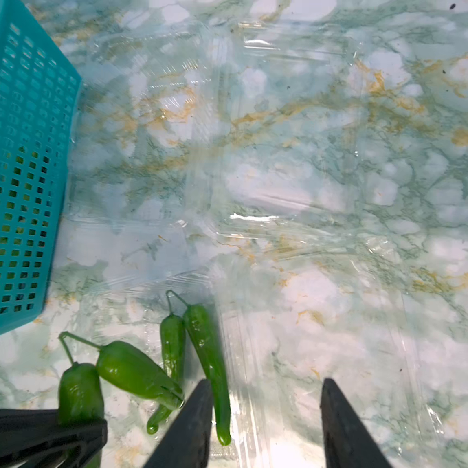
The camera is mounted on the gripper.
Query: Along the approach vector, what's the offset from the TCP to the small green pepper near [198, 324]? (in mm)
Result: 116 mm
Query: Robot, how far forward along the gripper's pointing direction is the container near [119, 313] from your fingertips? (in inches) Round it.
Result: 6 in
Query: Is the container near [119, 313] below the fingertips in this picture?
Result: no
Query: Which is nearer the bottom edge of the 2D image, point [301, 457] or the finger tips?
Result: point [301, 457]
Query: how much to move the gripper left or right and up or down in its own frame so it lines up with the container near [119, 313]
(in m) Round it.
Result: 0.14 m to the left, then 0.10 m down
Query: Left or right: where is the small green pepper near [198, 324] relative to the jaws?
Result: left
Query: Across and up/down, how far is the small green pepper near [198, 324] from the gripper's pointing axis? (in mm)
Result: 50 mm to the left, then 77 mm down
